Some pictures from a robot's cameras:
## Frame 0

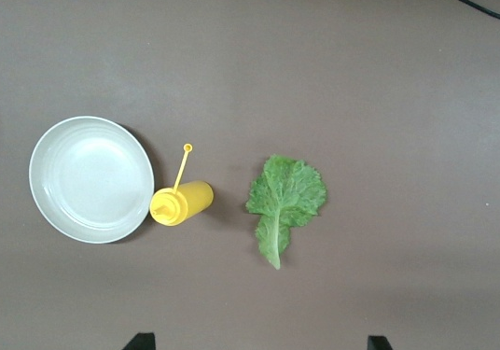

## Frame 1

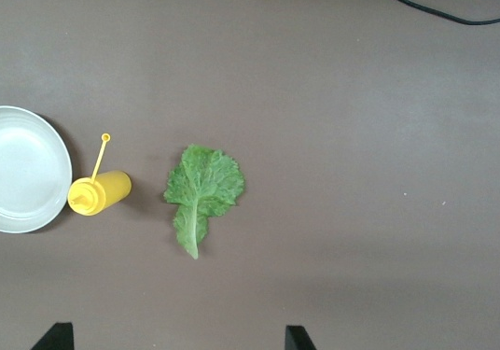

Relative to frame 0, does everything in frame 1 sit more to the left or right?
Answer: left
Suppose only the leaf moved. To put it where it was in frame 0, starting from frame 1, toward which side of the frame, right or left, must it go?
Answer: right
